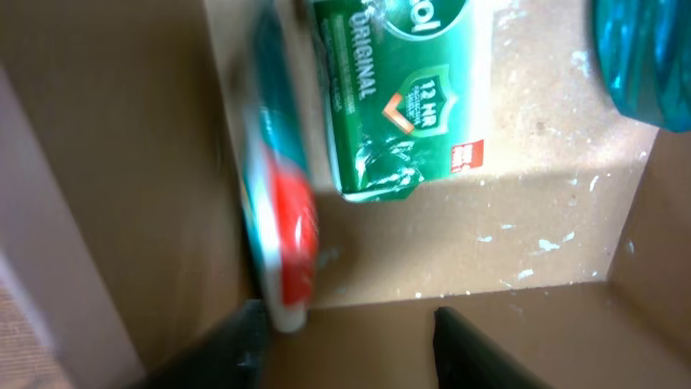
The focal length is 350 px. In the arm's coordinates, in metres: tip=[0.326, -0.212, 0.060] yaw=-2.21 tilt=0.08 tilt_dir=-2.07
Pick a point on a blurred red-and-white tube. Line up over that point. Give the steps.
Blurred red-and-white tube: pixel (283, 216)
Spot straight below the gripper: (332, 206)
Error right in the image ≈ -0.019 m
Error up in the image ≈ 0.009 m (as if seen from straight overhead; perspective puts the point's pixel below the landing spot)
Image right, in the arm's axes = (cos(yaw), sin(yaw)) = (cos(-2.21), sin(-2.21)) = (-0.597, -0.803)
Image up, in the arm's axes = (-sin(yaw), cos(yaw)) = (0.803, -0.597)
Move = error right × image right + error up × image up = -0.019 × (-0.597, -0.803) + 0.009 × (0.803, -0.597) = (0.019, 0.010) m
Goal = tip + move = (0.326, -0.212) + (0.019, 0.010) = (0.345, -0.202) m
Length of the move = √(0.019² + 0.010²) = 0.021 m
Already lined up (within 0.02 m)? 0.021 ≥ 0.02, so no
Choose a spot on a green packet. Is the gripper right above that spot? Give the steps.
Green packet: pixel (394, 97)
Spot straight below the gripper: (332, 206)
Error right in the image ≈ 0.018 m
Error up in the image ≈ 0.052 m
Image right, in the arm's axes = (cos(yaw), sin(yaw)) = (cos(-2.21), sin(-2.21)) = (-0.597, -0.803)
Image up, in the arm's axes = (-sin(yaw), cos(yaw)) = (0.803, -0.597)
Move = error right × image right + error up × image up = 0.018 × (-0.597, -0.803) + 0.052 × (0.803, -0.597) = (0.031, -0.045) m
Goal = tip + move = (0.326, -0.212) + (0.031, -0.045) = (0.357, -0.257) m
Length of the move = √(0.031² + (-0.045)²) = 0.055 m
Lined up (within 0.02 m)? 0.055 ≥ 0.02, so no
